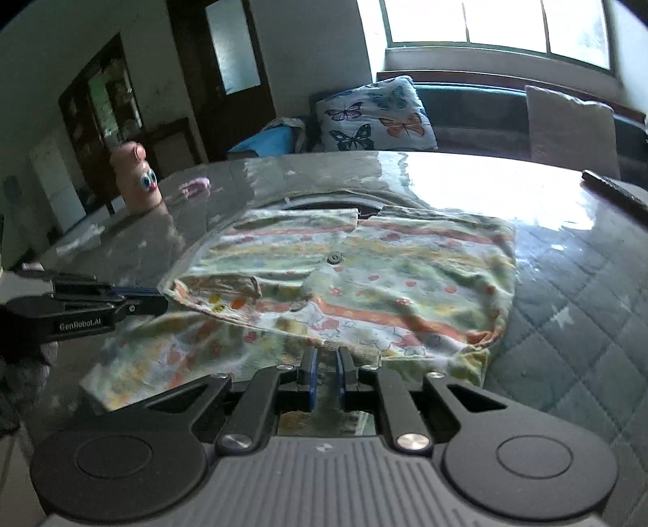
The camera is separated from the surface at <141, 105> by 2320 mm.
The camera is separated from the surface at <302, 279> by 278 mm.
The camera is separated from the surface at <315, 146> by 1648 mm.
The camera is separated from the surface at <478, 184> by 378 mm.
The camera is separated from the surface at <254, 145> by 1414 mm.
